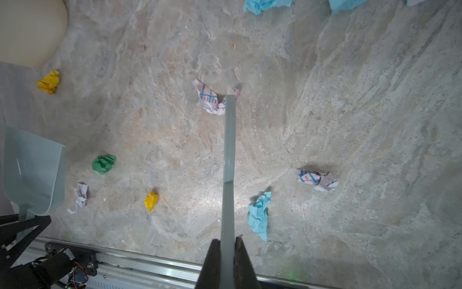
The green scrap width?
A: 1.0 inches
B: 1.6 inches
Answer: B
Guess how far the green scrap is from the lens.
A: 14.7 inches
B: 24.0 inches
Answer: A
